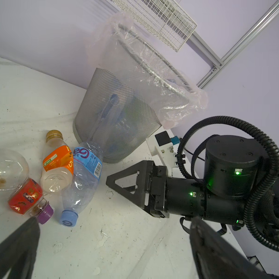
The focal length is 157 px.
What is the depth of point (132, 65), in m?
0.289
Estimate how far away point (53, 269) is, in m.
0.264
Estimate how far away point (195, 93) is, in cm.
38.4
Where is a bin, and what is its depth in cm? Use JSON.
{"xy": [102, 109], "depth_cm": 38.1}
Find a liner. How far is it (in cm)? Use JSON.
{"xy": [174, 106], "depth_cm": 32.2}
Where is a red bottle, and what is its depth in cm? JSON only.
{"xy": [25, 198], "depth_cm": 25.9}
